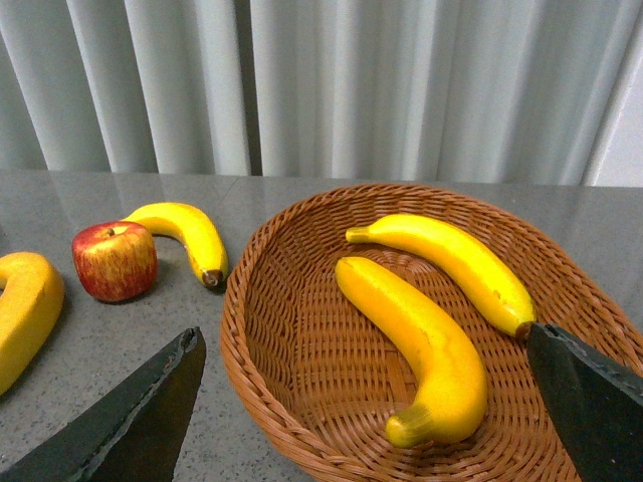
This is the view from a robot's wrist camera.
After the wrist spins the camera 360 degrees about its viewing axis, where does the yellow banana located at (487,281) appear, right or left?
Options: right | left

right

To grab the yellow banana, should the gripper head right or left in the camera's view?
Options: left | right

right

